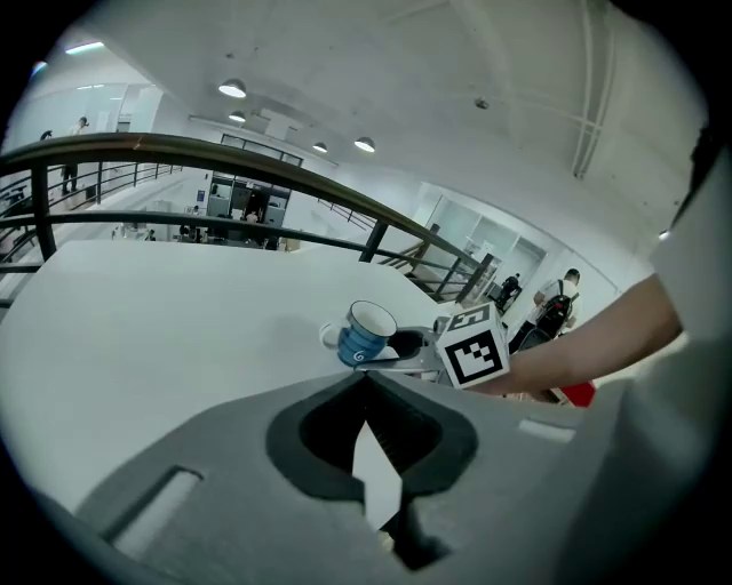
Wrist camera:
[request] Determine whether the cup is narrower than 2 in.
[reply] Nope
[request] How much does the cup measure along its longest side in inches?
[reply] close to 4.0 in
